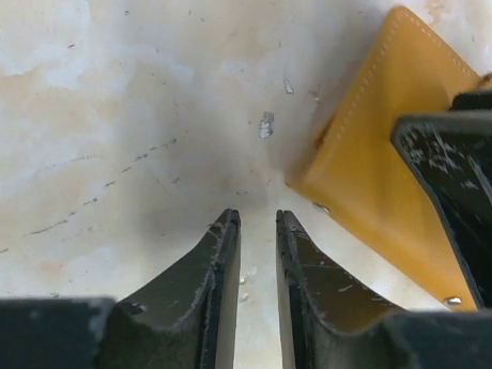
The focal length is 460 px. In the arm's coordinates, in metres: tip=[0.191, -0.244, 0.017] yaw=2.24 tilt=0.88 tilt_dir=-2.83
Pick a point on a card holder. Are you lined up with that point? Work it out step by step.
Card holder: pixel (378, 129)
Where the gripper would land if lowered straight down: (246, 217)
Error right in the image ≈ 0.043 m
Error up in the image ≈ 0.030 m
Image right, in the arm's axes = (cos(yaw), sin(yaw)) = (cos(2.24), sin(2.24)) = (-0.620, 0.784)
Image up, in the arm's axes = (-sin(yaw), cos(yaw)) = (-0.784, -0.620)
Move = error right × image right + error up × image up = 0.043 × (-0.620, 0.784) + 0.030 × (-0.784, -0.620) = (-0.050, 0.015) m
New position = tip + move = (0.191, -0.244) + (-0.050, 0.015) = (0.141, -0.229) m
Distance to move = √((-0.050)² + 0.015²) = 0.052 m
Lined up (within 0.02 m)? 0.052 ≥ 0.02, so no
